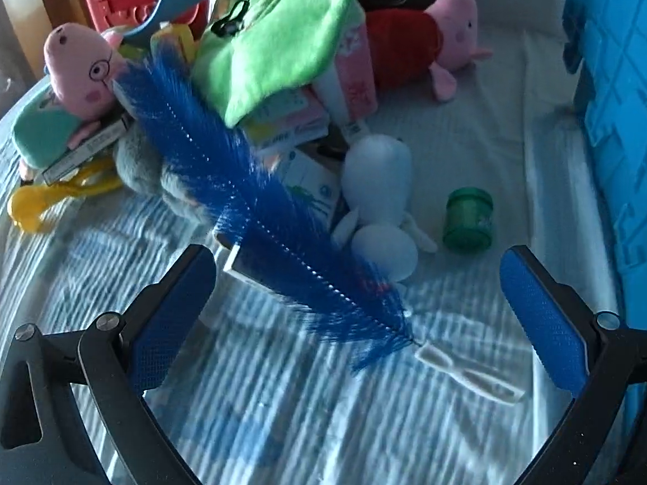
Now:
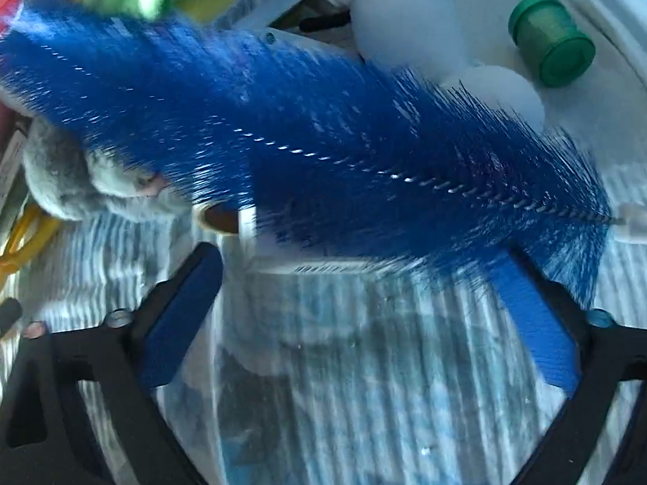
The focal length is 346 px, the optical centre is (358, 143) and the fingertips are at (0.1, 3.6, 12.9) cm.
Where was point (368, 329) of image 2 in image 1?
[269, 329]
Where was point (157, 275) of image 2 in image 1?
[175, 250]
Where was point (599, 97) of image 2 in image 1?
[485, 271]
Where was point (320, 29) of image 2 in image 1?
[328, 156]
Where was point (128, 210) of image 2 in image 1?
[174, 205]
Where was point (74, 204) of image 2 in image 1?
[141, 184]
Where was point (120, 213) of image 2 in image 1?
[167, 203]
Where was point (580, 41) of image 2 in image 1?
[479, 233]
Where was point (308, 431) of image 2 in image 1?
[212, 364]
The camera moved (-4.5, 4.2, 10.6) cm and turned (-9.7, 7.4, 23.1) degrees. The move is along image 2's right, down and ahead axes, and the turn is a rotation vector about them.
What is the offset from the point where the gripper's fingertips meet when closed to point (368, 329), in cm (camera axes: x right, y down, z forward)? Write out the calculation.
Match in image 1: (269, 329)
Lens distortion: significant, but it mostly cancels in the depth
Without the rotation = (269, 329) rotated by (9.7, -7.4, -23.1) degrees = (296, 291)
Shift in x = 296 - 368 = -72 px
Pixels from centre = 296 - 358 = -62 px
Depth = (focal length × move right - pixels from centre × move ahead) / shift = (346 × (-4.5) - (-62) × 10.6) / (-72) = (-1557 - (-657.2)) / (-72) = -899.8 / (-72) = 12.5 cm
Right of the camera ≈ 0.4 cm
Down from the camera ≈ 7.5 cm
Offset = (right, down, depth) - fingertips = (0.4, 7.5, 12.5) - (0.1, 3.6, 12.9) = (0.3, 3.9, -0.4) cm
Is that point where the fingertips would close? no
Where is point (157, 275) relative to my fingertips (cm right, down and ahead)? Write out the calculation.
Match in image 1: (175, 250)
Lens distortion: too large to triangulate
Estimated depth ≈ 14.5 cm
Right of the camera ≈ -10.2 cm
Down from the camera ≈ 6.7 cm
Offset = (right, down, depth) - fingertips = (-10.2, 6.7, 14.5) - (0.1, 3.6, 12.9) = (-10.3, 3.1, 1.6) cm
Is that point where the fingertips would close? no
